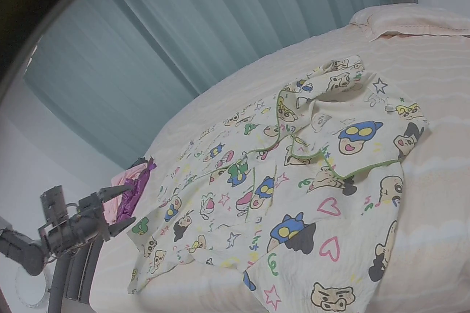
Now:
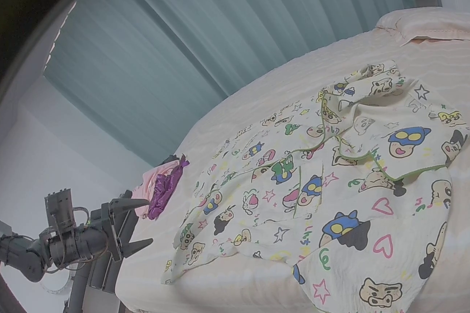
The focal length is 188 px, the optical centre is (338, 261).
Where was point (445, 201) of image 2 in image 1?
[394, 198]
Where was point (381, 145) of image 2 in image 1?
[331, 142]
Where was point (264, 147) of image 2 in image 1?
[224, 148]
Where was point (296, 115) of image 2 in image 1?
[258, 114]
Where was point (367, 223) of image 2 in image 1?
[312, 225]
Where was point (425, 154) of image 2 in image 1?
[376, 150]
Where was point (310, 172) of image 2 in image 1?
[263, 173]
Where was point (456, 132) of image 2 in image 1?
[411, 125]
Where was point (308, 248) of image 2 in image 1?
[257, 254]
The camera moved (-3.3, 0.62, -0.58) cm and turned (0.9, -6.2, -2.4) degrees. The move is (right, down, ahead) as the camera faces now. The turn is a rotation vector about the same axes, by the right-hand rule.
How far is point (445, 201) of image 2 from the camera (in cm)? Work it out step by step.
Same point in image 1: (394, 198)
Lens distortion: too large to triangulate
Estimated depth ≈ 16.4 cm
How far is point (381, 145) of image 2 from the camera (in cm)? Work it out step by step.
Same point in image 1: (331, 142)
Lens distortion: too large to triangulate
Estimated depth ≈ 20.5 cm
